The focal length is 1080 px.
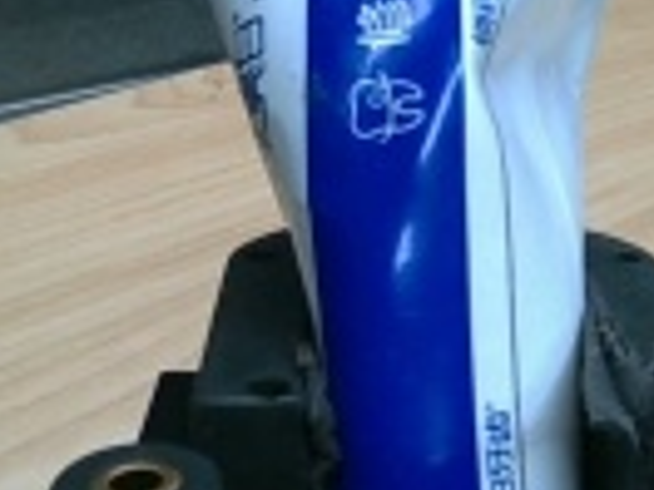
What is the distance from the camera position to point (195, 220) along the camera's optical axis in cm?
36.4

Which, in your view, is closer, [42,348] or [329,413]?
[329,413]

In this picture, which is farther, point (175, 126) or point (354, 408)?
point (175, 126)

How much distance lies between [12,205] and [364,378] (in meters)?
0.295

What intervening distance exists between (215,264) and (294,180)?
0.271 m

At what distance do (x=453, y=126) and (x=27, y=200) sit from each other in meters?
0.298

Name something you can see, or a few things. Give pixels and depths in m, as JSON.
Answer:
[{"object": "toothpaste tube", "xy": [418, 160], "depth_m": 0.080}]

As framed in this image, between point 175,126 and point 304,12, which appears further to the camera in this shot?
point 175,126

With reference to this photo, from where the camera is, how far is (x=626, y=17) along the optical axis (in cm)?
48.4

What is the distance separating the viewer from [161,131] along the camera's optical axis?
388mm

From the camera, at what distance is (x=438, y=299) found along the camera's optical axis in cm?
8.0

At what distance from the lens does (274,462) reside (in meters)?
0.077

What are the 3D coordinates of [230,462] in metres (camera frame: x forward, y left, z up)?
(0.077, 0.007, -0.016)

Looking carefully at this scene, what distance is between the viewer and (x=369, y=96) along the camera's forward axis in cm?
8.1

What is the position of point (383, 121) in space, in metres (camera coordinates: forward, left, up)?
(0.081, -0.004, 0.009)

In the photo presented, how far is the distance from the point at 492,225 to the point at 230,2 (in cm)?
2.7

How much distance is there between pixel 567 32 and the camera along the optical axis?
8.6 centimetres

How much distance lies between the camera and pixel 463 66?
80mm
